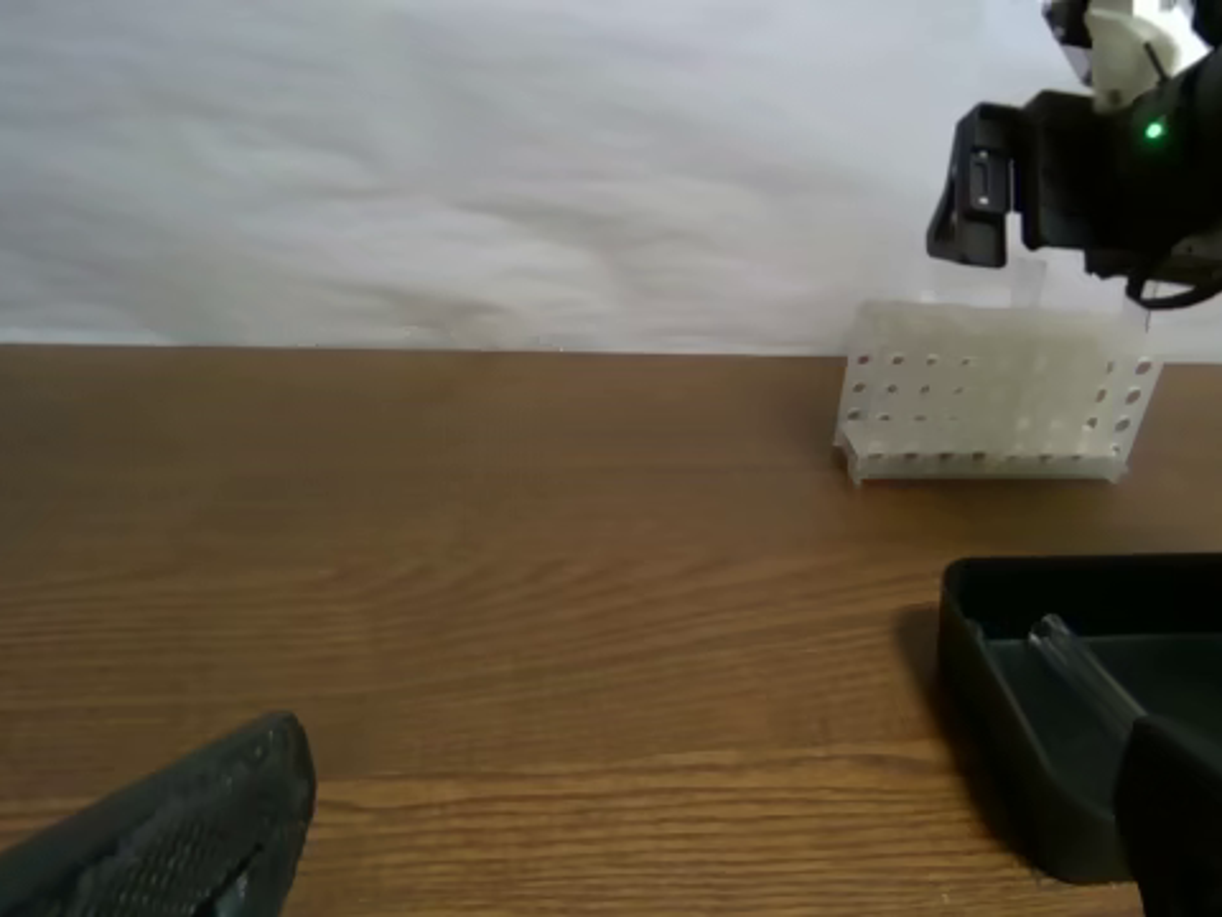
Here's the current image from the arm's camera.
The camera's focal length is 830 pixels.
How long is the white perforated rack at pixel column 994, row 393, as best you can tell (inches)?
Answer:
7.4
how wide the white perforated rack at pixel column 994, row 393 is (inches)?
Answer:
4.1
